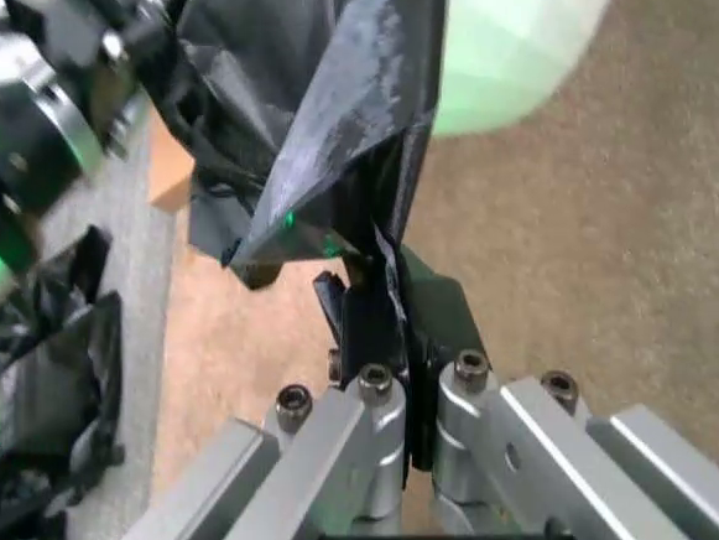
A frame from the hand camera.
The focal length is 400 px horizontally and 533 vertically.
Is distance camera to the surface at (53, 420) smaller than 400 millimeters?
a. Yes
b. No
b. No
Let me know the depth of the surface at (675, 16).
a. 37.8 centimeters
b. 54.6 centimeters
a. 37.8 centimeters
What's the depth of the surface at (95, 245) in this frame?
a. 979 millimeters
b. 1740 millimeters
a. 979 millimeters
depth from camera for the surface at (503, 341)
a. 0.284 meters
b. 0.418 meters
b. 0.418 meters
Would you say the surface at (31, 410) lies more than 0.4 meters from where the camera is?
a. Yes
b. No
a. Yes
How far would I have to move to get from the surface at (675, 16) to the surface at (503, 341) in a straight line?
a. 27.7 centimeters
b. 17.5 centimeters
a. 27.7 centimeters
